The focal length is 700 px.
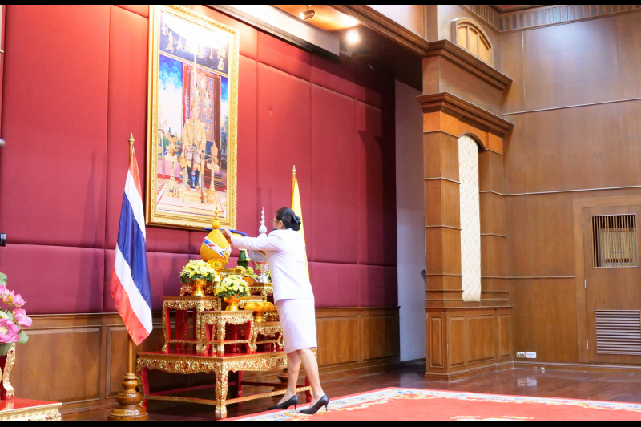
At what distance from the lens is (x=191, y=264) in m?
5.11

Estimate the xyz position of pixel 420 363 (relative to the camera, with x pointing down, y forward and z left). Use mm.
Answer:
(1932, 8992, -1286)

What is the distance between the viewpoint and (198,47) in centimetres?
600

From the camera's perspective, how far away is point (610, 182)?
844 centimetres

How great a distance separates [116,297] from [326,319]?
9.92 ft

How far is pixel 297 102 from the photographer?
23.7 ft

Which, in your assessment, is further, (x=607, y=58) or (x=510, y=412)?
(x=607, y=58)

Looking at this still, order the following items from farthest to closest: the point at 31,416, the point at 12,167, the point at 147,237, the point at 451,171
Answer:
1. the point at 451,171
2. the point at 147,237
3. the point at 12,167
4. the point at 31,416

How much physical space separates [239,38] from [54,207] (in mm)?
2574

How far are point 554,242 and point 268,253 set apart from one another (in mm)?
5166

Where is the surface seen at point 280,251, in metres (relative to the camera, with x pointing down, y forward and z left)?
(0.25, 4.68, 0.27)

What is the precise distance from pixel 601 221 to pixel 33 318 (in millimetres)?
6616

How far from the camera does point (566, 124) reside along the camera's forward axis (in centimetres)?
877

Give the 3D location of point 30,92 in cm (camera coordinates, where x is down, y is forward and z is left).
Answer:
(-81, 468, 195)

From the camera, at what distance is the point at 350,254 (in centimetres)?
786

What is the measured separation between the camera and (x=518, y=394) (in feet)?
20.1

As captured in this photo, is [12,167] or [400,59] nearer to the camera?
[12,167]

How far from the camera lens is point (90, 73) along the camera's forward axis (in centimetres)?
511

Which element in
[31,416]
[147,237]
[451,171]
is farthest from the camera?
[451,171]

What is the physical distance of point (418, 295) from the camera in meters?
9.29

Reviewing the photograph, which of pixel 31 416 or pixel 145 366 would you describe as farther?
pixel 145 366

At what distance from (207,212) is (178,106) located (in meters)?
0.92

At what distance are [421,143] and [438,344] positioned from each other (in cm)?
322
